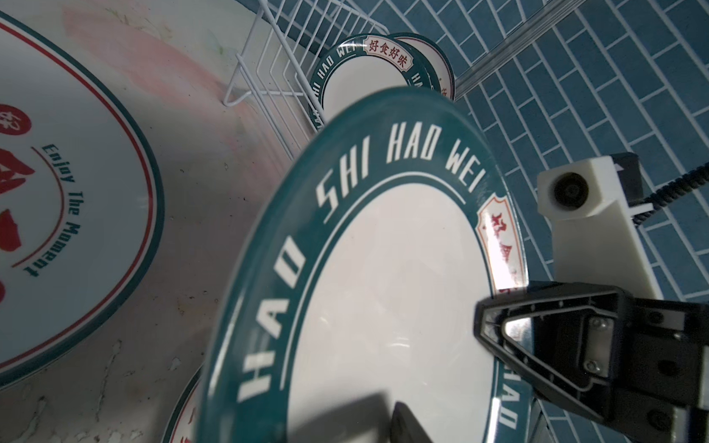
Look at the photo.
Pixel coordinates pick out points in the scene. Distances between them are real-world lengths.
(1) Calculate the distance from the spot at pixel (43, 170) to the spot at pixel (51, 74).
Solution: It's about 5.9 centimetres.
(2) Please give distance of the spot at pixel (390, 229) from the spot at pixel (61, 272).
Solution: It comes to 17.4 centimetres.
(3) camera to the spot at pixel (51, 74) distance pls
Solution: The spot at pixel (51, 74) sits about 16.7 centimetres away.
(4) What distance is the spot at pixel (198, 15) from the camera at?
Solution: Its depth is about 36.0 centimetres.
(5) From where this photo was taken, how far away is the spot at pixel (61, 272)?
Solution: Maybe 13.6 centimetres.
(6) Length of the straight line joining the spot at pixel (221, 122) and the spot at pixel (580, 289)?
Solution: About 33.5 centimetres.
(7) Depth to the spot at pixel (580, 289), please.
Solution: The depth is 15.8 centimetres.
